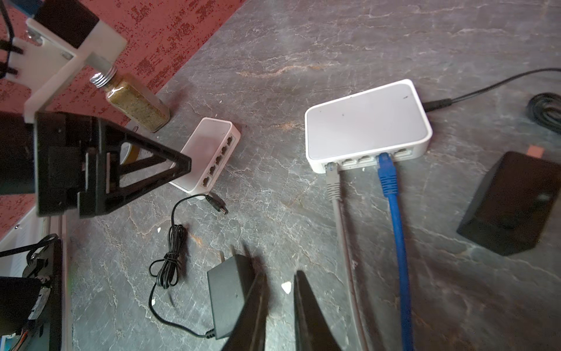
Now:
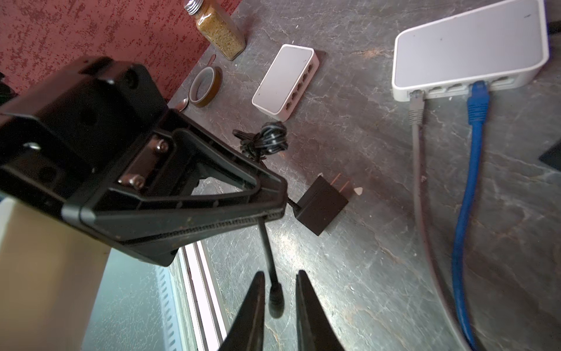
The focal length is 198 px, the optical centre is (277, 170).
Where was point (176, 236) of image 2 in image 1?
moved
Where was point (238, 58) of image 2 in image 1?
[161, 130]
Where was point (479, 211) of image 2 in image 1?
[420, 305]
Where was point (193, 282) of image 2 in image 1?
out of view
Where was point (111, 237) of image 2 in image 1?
moved
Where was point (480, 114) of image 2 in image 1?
[392, 186]
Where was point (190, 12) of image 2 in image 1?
[97, 85]
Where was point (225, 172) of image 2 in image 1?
moved
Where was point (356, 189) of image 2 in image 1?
[284, 284]
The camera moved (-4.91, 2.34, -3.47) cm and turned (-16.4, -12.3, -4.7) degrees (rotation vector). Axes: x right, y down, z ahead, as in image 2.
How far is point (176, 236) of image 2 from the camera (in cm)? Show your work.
In image 1: it moved, so can't triangulate
Estimated depth ≈ 9.6 cm
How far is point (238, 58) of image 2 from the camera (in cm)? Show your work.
In image 1: (161, 130)
Lens distortion: small, but non-square pixels can throw off triangulation
Estimated depth ≈ 41.7 cm
